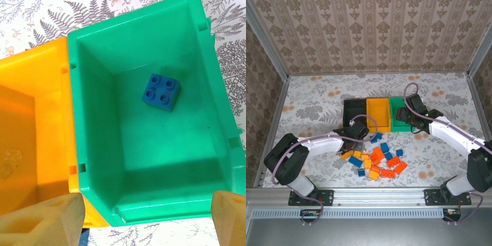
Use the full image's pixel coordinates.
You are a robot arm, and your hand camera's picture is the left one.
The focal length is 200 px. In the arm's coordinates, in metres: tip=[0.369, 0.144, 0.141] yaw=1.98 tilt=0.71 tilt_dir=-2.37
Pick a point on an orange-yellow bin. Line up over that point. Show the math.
Orange-yellow bin: at (9, 129)
Where the gripper would land: (181, 183)
Error right in the image: about -0.189 m
Error up in the image: about 0.060 m
Image right, in the arm's axes = (cos(yaw), sin(yaw)) = (cos(1.98), sin(1.98)) = (-0.398, 0.917)
Image up, in the arm's axes = (-sin(yaw), cos(yaw)) = (-0.917, -0.398)
Move = error right * image right + error up * image up = -0.189 * (-0.398, 0.917) + 0.060 * (-0.917, -0.398) = (0.020, -0.197) m
Target = tip + move = (0.369, 0.144) + (0.020, -0.197) = (0.389, -0.053) m
Length of the move = sqrt(0.020^2 + (-0.197)^2) = 0.198 m
Lined up before the move (within 0.02 m)? 0.198 >= 0.02, so no
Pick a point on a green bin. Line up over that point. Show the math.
Green bin: at (97, 155)
Where the gripper would land: (181, 183)
Error right in the image: about -0.061 m
Error up in the image: about 0.025 m
Image right, in the arm's axes = (cos(yaw), sin(yaw)) = (cos(1.98), sin(1.98)) = (-0.398, 0.917)
Image up, in the arm's axes = (-sin(yaw), cos(yaw)) = (-0.917, -0.398)
Move = error right * image right + error up * image up = -0.061 * (-0.398, 0.917) + 0.025 * (-0.917, -0.398) = (0.001, -0.066) m
Target = tip + move = (0.369, 0.144) + (0.001, -0.066) = (0.370, 0.078) m
Length of the move = sqrt(0.001^2 + (-0.066)^2) = 0.066 m
Lined up before the move (within 0.02 m)? 0.066 >= 0.02, so no
